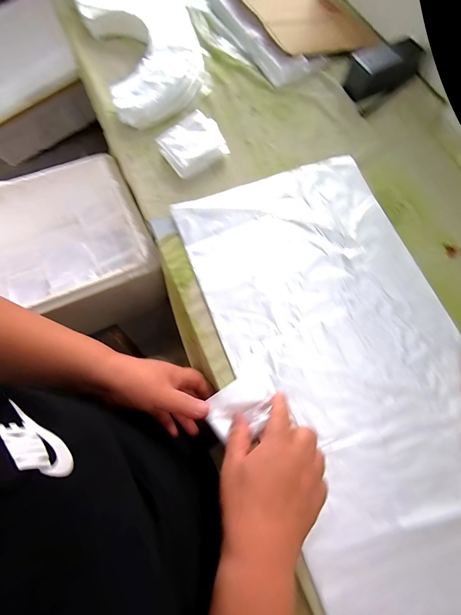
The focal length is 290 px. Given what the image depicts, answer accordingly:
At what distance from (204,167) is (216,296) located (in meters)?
0.215

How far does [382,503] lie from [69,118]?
5.173 ft

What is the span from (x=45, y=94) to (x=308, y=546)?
1492 millimetres

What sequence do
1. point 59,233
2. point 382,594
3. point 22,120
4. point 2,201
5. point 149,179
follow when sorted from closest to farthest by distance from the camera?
point 382,594, point 149,179, point 2,201, point 59,233, point 22,120

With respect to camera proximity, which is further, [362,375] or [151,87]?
[151,87]

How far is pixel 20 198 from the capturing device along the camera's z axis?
0.527 metres

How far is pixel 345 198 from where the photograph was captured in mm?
458

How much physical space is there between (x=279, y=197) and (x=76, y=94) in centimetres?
114.6

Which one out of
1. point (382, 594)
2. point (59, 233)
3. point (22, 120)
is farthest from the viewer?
point (22, 120)

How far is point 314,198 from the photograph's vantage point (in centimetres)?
45.0

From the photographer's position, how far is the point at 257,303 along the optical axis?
15.46 inches

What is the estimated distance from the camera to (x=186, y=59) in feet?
1.641

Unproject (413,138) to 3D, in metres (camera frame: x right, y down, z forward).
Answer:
(0.307, -0.283, 0.493)

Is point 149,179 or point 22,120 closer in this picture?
point 149,179

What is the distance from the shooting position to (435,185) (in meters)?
0.474

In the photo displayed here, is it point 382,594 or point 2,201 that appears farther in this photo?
point 2,201

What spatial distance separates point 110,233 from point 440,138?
610 mm

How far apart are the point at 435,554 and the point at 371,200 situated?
462 millimetres

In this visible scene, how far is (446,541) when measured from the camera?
12.24 inches

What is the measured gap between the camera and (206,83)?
54.1cm

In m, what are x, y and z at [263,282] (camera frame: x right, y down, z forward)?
(0.046, -0.034, 0.403)

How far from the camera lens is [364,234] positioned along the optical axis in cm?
44.0

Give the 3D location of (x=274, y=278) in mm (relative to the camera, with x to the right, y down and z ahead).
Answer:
(61, -40, 406)
